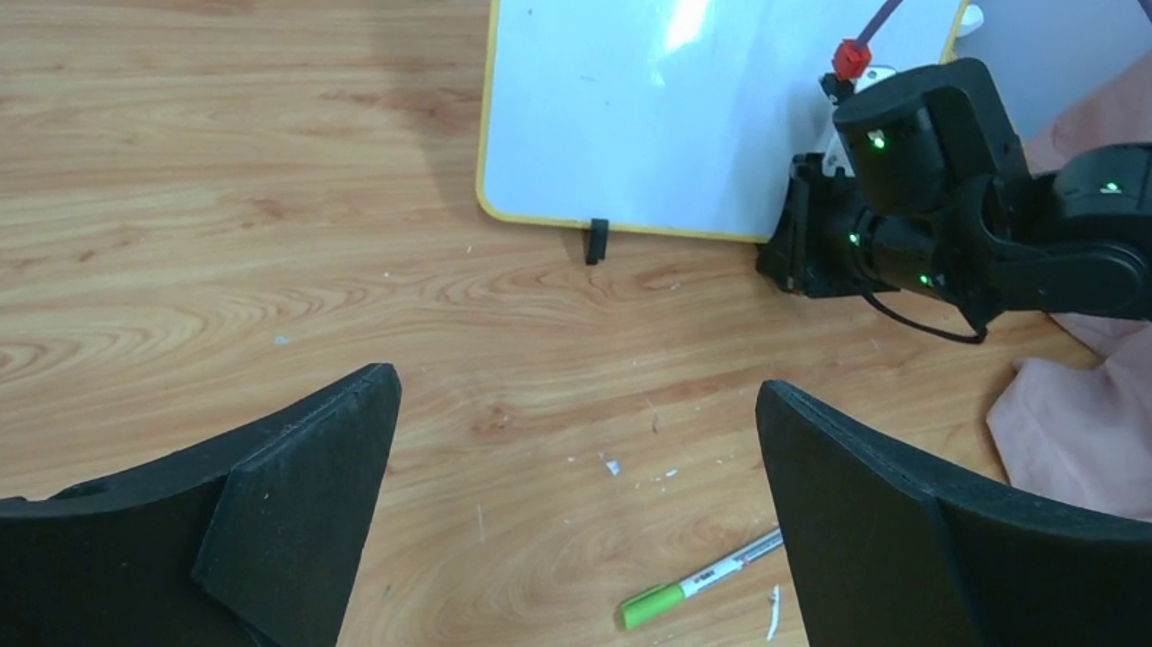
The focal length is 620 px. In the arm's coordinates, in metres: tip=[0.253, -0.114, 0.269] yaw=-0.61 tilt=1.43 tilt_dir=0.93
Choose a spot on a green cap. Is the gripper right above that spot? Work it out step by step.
Green cap: at (662, 597)
Going straight down, the gripper lands at: (477, 566)
Gap right in the image ≈ 0.112 m
Gap up in the image ≈ -0.013 m
Image right, in the arm's axes = (cos(yaw), sin(yaw)) = (cos(-0.61), sin(-0.61)) = (0.820, -0.573)
Image up, in the arm's axes = (-sin(yaw), cos(yaw)) = (0.573, 0.820)
Move = gap right * image right + gap up * image up = 0.112 * (0.820, -0.573) + (-0.013) * (0.573, 0.820) = (0.084, -0.075) m
New position = tip + move = (0.253, -0.114) + (0.084, -0.075) = (0.337, -0.189) m
Length of the move = sqrt(0.084^2 + (-0.075)^2) = 0.113 m
Lined up (within 0.02 m)? 0.113 >= 0.02, so no
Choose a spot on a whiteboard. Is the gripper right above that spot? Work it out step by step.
Whiteboard: at (662, 52)
Going straight down, the gripper lands at: (477, 566)
Gap right in the image ≈ 0.085 m
Gap up in the image ≈ 0.315 m
Image right, in the arm's axes = (cos(yaw), sin(yaw)) = (cos(-0.61), sin(-0.61)) = (0.820, -0.573)
Image up, in the arm's axes = (-sin(yaw), cos(yaw)) = (0.573, 0.820)
Move = gap right * image right + gap up * image up = 0.085 * (0.820, -0.573) + 0.315 * (0.573, 0.820) = (0.250, 0.210) m
New position = tip + move = (0.253, -0.114) + (0.250, 0.210) = (0.503, 0.096) m
Length of the move = sqrt(0.250^2 + 0.210^2) = 0.326 m
Lined up (within 0.02 m)? 0.326 >= 0.02, so no
